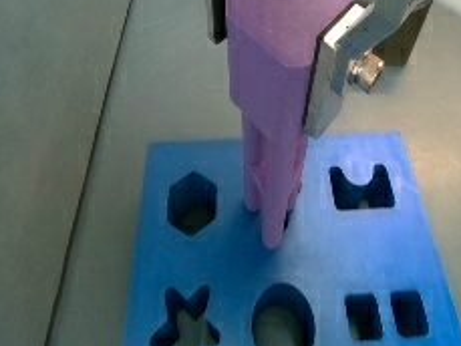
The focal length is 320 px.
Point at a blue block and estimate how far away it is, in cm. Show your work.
Position in the image: (365, 280)
Edges: (133, 259), (437, 259)
Size in the image = 437 - 133 = 304 px
Actual size ~ 22.5 cm
Depth = focal length * actual size / size in the image = 320 * 22.5 / 304 = 23.7 cm
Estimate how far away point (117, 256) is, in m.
0.28
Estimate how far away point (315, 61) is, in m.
0.12
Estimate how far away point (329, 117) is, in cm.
13.4
